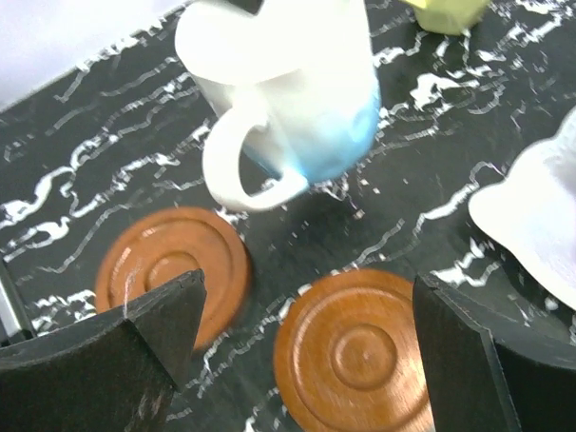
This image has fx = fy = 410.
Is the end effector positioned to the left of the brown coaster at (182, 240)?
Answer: no
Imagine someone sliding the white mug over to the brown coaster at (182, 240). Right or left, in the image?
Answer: left
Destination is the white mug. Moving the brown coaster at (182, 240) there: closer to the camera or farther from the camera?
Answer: closer
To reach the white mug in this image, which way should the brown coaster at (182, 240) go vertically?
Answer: up
